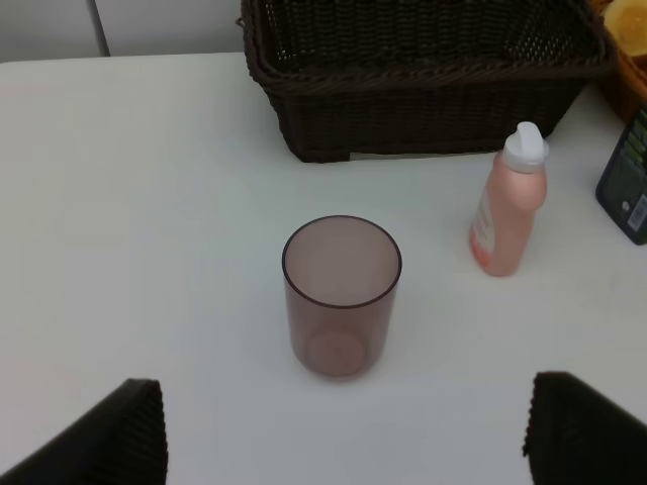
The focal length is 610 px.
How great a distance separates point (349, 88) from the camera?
0.46 meters

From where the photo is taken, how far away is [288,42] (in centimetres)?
62.6

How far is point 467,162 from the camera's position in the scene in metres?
0.56

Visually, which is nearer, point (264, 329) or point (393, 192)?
point (264, 329)

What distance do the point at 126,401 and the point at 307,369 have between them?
32.1 cm

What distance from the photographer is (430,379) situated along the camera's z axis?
41.5cm

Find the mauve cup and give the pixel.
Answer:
(341, 293)

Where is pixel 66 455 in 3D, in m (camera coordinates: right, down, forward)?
(-0.036, 0.030, 0.086)

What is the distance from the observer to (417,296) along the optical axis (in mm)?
459

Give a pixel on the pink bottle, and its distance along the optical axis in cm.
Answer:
(507,202), 42.2 cm

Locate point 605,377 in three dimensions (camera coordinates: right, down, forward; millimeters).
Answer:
(190, 93, 419)

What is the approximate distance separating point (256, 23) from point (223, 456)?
1.146 feet

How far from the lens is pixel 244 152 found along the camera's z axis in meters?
0.56

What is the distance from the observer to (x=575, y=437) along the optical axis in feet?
0.33

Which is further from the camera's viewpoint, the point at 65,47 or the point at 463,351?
the point at 65,47

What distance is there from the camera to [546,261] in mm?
485

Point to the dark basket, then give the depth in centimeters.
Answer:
(425, 101), 49.5 centimeters

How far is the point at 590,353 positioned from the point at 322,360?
0.19 metres

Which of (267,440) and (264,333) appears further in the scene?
(264,333)

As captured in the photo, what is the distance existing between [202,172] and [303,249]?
197 mm
